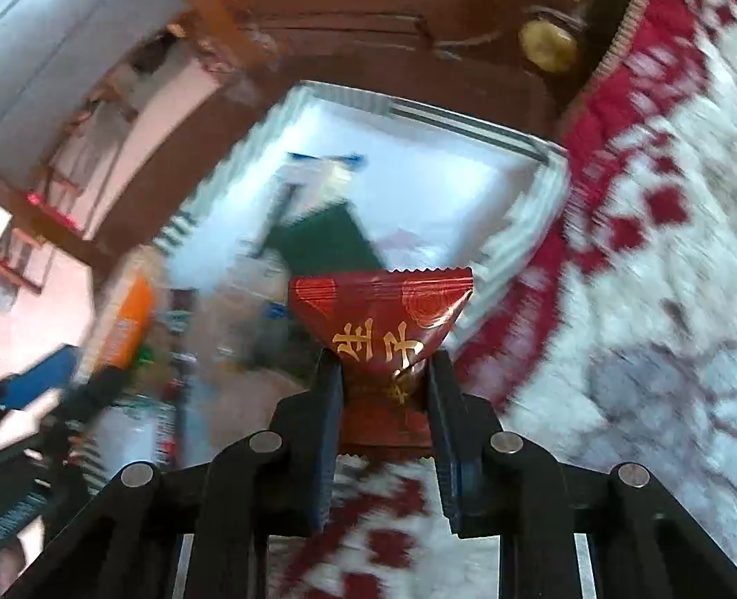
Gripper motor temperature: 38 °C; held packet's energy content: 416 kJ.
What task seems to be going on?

A gripper is holding a small snack packet above a box of assorted items, either picking it up or putting it in.

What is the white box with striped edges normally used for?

It is normally used for holding and storing small items.

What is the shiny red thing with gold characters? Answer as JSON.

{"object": "small sealed packet"}

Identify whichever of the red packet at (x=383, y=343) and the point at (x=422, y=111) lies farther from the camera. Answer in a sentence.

The point at (x=422, y=111), it's more distant.

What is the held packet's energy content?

416 kJ

